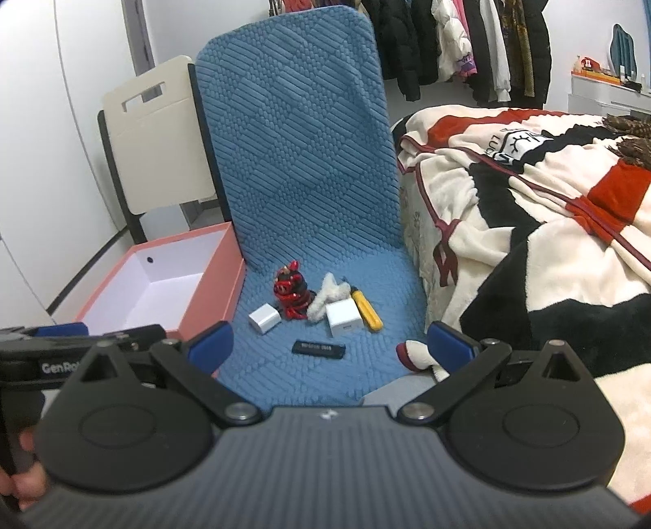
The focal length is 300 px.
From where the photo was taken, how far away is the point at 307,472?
40 mm

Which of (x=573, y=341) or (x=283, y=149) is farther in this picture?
(x=283, y=149)

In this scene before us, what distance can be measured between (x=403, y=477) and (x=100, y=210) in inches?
37.51

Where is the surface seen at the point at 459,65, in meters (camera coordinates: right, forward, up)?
(0.622, 1.145, 0.883)

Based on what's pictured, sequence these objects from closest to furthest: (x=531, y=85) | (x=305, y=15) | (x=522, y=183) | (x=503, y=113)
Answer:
(x=522, y=183) < (x=305, y=15) < (x=503, y=113) < (x=531, y=85)

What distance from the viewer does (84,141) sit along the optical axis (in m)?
0.60

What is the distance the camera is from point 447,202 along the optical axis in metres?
0.45

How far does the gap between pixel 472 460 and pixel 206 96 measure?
62.7 centimetres

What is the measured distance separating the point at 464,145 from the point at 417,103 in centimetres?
124.3

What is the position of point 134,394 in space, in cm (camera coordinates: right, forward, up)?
(-4.5, 5.3, -3.3)

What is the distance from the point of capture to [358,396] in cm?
36.8

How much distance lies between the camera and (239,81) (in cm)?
48.6

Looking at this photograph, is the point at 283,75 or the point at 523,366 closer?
the point at 523,366

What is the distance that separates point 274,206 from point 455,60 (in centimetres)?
118.9

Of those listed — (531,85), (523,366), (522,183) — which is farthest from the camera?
(531,85)

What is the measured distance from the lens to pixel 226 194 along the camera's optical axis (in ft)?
1.92

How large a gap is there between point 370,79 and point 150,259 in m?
0.65

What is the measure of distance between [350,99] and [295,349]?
0.43m

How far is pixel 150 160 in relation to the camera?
0.62 meters

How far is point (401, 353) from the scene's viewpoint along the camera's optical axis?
405 mm

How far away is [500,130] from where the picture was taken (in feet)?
1.60

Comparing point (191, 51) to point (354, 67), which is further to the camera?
point (191, 51)

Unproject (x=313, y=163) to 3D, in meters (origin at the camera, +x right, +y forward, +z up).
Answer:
(-0.030, 0.552, 0.163)
